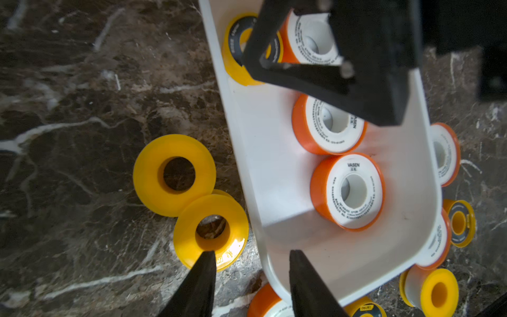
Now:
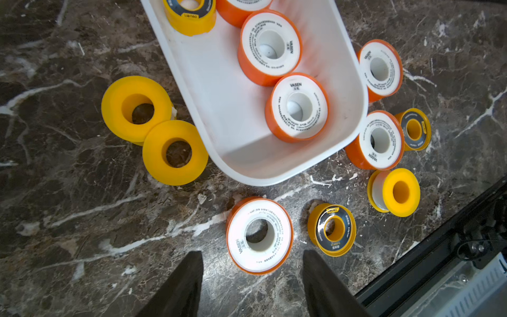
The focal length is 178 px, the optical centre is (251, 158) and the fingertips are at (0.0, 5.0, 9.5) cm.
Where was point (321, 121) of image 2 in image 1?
[374, 210]
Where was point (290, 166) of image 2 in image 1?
[350, 287]
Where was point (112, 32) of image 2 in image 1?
[157, 67]
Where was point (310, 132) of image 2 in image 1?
[361, 222]
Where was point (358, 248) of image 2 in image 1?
out of view
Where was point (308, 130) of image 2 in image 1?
[359, 218]
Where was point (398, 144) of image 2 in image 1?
[443, 241]
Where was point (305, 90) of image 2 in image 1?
[362, 172]
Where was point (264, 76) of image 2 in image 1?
[322, 151]
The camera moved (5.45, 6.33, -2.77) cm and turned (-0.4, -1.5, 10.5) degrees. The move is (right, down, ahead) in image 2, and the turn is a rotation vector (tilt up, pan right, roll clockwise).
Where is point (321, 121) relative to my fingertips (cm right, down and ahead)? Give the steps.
Same point in image 1: (374, 210)
Lens distortion: small
Corrected for the turn = (374, 210) rotated by (0.4, 1.5, -10.5) degrees = (388, 186)
Parallax in x = 388 - 321 = 67 px
Pixels from centre = 388 - 251 = 137 px
Depth = (focal length · move right - pixels from centre · move ahead) / parallax = (178 · 5.45 - 137 · (-2.77)) / 67 = (970.1 - (-379.49)) / 67 = 1349.59 / 67 = 20.1 cm
Right of the camera ≈ 7.9 cm
Down from the camera ≈ -3.9 cm
From the fingertips = (right, down, depth) - fingertips = (7.9, -3.9, 20.1) - (0.0, 5.0, 9.5) = (7.9, -8.9, 10.6) cm
Between the fingers? no
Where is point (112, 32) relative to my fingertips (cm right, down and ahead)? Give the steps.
Same point in image 1: (157, 67)
Lens distortion: small
Corrected for the turn = (157, 67) rotated by (0.4, 1.5, -10.5) degrees = (148, 85)
Parallax in y = 85 - 32 = 53 px
Pixels from centre = 85 - 158 = -73 px
Depth = (focal length · move down - pixels from centre · move ahead) / parallax = (178 · 6.33 - (-73) · (-2.77)) / 53 = (1126.74 - 202.21) / 53 = 924.53 / 53 = 17.4 cm
Right of the camera ≈ -13.6 cm
Down from the camera ≈ -11.5 cm
From the fingertips = (right, down, depth) - fingertips = (-13.6, -11.5, 17.4) - (0.0, 5.0, 9.5) = (-13.6, -16.5, 7.9) cm
Between the fingers? no
